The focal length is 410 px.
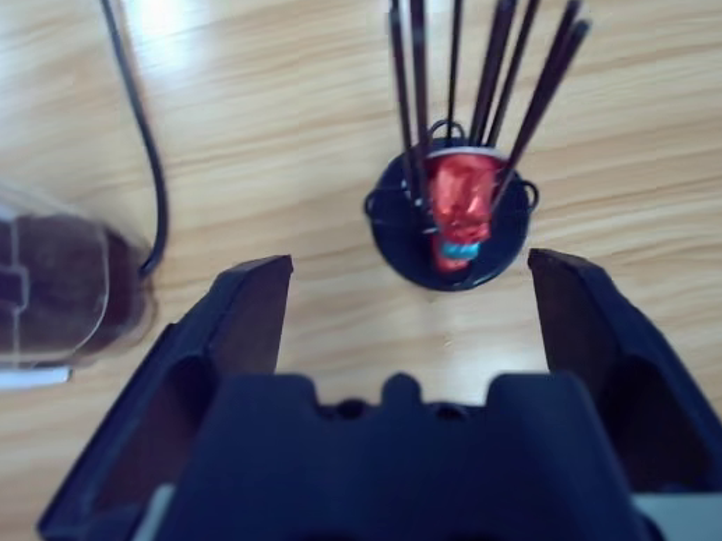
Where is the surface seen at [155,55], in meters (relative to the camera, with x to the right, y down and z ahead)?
(-0.162, -0.171, 0.347)

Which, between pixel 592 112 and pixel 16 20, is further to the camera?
pixel 16 20

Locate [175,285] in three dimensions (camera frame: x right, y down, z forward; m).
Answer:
(-0.131, 0.011, 0.309)

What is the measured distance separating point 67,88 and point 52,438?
10.59 inches

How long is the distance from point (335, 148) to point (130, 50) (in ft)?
0.628

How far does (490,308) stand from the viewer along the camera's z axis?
0.271 m

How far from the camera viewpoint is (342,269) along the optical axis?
0.957 feet

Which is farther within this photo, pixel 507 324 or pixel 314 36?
pixel 314 36

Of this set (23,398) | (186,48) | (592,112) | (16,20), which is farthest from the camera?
(16,20)

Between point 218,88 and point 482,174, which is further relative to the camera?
point 218,88

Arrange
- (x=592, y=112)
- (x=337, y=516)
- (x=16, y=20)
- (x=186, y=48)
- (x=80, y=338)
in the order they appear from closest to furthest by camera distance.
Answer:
(x=337, y=516) → (x=80, y=338) → (x=592, y=112) → (x=186, y=48) → (x=16, y=20)

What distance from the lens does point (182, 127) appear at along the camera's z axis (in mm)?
331

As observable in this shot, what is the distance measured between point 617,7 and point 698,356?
259 mm

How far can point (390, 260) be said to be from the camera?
282 mm

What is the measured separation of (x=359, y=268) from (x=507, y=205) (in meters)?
0.110

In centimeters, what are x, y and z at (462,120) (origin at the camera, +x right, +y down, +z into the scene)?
(7.4, -10.9, 29.7)

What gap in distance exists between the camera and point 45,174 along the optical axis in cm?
34.2

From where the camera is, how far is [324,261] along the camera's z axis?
29.5 centimetres

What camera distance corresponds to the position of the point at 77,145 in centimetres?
34.2

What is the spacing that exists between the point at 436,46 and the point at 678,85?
0.580 ft

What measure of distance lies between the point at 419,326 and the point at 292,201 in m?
0.128

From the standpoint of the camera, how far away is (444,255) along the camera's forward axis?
232mm

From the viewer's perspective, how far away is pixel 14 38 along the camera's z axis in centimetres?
37.3
